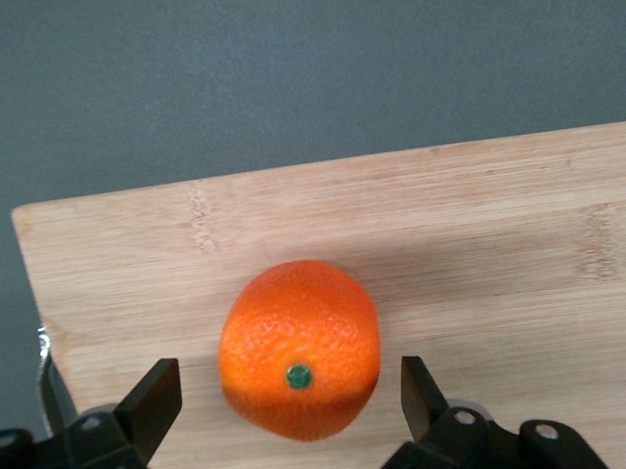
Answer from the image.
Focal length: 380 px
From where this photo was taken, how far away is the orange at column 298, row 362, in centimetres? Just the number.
13.0
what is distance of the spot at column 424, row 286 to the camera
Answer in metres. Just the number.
0.180
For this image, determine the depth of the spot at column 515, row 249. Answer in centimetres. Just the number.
17.5
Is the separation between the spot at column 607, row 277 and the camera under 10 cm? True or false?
false
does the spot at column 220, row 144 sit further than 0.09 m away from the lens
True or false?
true
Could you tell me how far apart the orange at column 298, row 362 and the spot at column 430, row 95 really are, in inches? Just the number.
5.3
